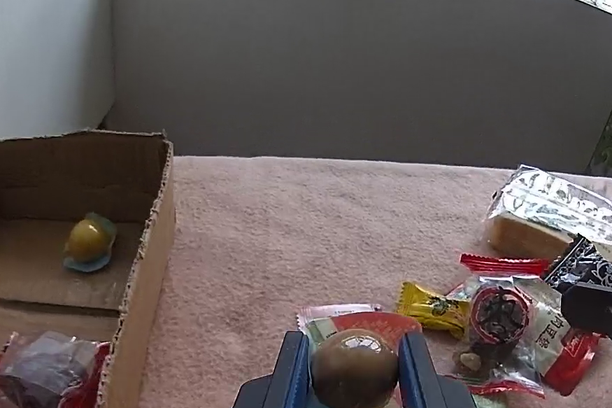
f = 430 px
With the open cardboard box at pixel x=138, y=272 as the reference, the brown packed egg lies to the right in the picture.
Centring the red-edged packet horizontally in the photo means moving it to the right.
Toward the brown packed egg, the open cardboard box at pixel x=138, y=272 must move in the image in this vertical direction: down.
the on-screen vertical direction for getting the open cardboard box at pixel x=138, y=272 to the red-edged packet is down
